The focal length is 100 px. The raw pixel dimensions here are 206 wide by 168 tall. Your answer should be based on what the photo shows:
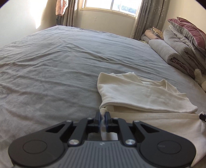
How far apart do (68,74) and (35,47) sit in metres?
0.37

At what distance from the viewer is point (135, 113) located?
0.17m

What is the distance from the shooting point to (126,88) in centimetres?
24.4

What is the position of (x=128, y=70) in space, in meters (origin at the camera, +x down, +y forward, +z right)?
(-0.081, 0.354, 0.099)

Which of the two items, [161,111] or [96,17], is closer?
[161,111]

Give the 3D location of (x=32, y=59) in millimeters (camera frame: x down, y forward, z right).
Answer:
(-124, 294, -277)

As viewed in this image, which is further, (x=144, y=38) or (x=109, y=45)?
(x=144, y=38)

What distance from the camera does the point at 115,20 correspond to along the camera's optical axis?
73.42 inches

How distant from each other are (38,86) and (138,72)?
13.66 inches

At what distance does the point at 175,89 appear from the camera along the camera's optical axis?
1.024 ft

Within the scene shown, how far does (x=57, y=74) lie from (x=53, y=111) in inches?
5.12

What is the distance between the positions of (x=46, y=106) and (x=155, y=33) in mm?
2060

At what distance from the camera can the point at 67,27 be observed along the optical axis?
1.10 meters

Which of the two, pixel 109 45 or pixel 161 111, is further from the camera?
pixel 109 45

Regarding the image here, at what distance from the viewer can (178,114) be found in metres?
0.20

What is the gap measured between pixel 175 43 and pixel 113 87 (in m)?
0.87

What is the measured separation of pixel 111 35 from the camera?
97.7cm

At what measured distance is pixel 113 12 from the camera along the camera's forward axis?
173.0 centimetres

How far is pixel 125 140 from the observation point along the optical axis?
0.06 m

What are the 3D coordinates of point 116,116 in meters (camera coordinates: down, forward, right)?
(0.045, 0.165, 0.025)

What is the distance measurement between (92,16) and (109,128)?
2544mm

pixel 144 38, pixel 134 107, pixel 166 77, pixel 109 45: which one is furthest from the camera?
pixel 144 38

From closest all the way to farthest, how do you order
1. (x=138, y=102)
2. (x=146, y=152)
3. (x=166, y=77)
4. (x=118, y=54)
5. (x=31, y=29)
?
(x=146, y=152), (x=138, y=102), (x=166, y=77), (x=118, y=54), (x=31, y=29)
